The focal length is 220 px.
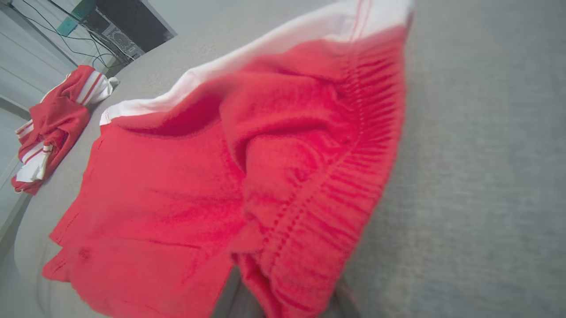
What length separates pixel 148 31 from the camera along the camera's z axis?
1084 millimetres

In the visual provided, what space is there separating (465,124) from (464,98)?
14 millimetres

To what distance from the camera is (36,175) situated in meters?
0.347

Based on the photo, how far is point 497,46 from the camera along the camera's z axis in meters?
0.101

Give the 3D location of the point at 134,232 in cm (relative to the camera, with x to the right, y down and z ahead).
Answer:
(-10.0, 5.0, 14.7)

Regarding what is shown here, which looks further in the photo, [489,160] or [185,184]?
[185,184]

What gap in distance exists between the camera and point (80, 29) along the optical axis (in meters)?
1.008

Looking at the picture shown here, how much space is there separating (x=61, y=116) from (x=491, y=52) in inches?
21.20

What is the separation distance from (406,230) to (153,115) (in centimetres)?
18.8

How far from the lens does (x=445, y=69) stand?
108 mm

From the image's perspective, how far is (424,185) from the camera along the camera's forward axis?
0.089 meters

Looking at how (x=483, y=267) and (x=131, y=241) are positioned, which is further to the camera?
(x=131, y=241)

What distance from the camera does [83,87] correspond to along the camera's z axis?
14.43 inches

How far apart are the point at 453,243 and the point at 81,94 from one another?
1.716 ft

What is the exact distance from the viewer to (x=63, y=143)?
36.4 centimetres

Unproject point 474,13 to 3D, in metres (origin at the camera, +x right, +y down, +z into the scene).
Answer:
(0.107, -0.081, 0.117)

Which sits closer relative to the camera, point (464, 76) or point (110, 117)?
point (464, 76)
